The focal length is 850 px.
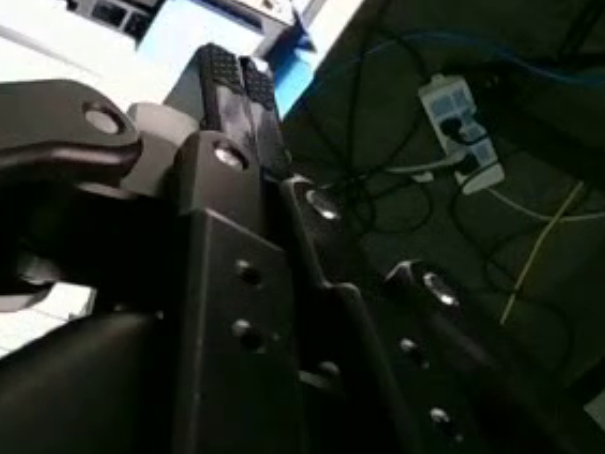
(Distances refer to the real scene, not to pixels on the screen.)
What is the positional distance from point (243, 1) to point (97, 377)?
0.143 metres

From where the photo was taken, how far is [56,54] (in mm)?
374

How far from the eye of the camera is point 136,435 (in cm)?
7.7

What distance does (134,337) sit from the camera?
0.087m

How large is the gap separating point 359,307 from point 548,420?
0.027m

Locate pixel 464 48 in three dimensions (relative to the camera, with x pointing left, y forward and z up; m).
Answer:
(-0.250, 1.367, 0.283)

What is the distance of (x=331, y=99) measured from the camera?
55.22 inches

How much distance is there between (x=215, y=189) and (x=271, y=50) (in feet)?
0.355

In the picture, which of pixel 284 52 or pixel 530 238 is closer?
pixel 284 52

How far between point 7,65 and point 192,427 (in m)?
0.341

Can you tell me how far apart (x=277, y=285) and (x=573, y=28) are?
1.360 meters

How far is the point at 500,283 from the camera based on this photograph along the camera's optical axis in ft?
5.570

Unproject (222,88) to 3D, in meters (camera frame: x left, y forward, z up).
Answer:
(0.015, 0.151, 0.025)

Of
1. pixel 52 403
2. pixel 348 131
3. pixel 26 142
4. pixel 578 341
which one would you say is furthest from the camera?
pixel 578 341

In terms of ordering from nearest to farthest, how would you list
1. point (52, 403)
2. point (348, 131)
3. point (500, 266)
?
point (52, 403), point (348, 131), point (500, 266)

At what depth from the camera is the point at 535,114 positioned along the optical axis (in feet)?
4.769

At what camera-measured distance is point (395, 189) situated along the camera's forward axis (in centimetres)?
152.2

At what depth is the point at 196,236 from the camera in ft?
0.315

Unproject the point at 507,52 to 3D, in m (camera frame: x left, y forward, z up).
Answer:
(-0.317, 1.378, 0.277)

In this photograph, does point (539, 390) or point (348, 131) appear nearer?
point (539, 390)

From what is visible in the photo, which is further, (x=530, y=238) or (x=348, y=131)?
(x=530, y=238)

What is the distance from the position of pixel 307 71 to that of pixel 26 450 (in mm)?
152

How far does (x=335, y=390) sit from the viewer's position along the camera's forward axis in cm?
9.8
